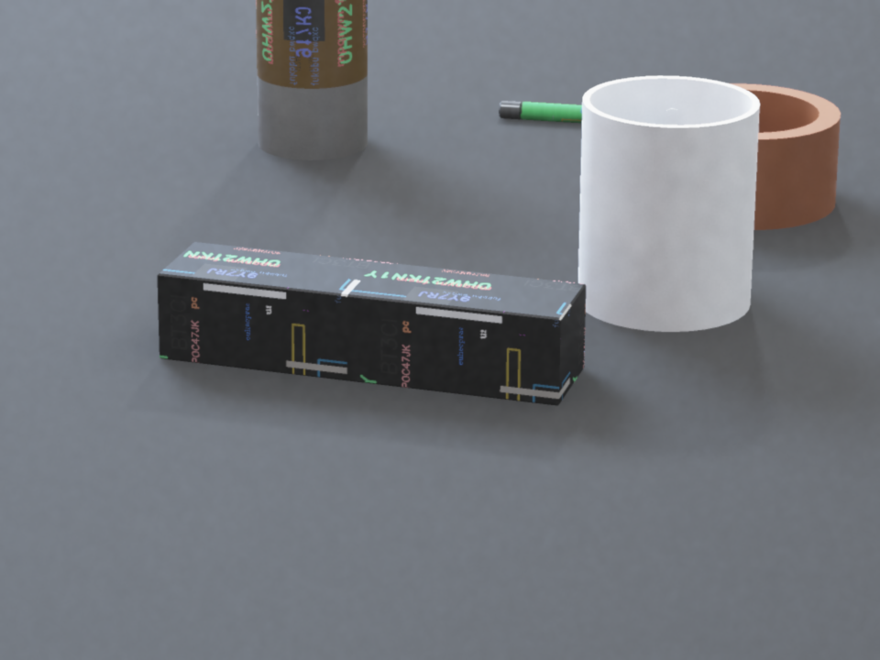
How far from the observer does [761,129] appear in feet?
5.226

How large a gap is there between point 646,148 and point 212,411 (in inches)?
9.15

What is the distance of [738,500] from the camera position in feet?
3.989

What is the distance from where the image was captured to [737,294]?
140.1cm

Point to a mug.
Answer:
(667, 202)

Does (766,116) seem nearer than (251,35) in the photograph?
Yes

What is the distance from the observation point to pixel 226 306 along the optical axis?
133.5 centimetres

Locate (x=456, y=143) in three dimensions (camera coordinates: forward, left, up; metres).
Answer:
(1.656, -0.009, 0.102)

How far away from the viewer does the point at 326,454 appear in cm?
125.6

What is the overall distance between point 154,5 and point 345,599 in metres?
0.864

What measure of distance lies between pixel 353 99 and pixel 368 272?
299mm

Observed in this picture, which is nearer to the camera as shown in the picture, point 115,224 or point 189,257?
point 189,257

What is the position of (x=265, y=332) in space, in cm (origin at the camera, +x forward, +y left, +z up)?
(133.4, 7.7, -0.1)

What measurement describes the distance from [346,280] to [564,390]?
0.356 ft

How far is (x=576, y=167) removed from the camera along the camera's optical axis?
5.308 feet

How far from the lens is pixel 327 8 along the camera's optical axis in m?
1.597

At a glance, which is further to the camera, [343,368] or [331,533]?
[343,368]

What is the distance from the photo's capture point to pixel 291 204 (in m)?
1.556
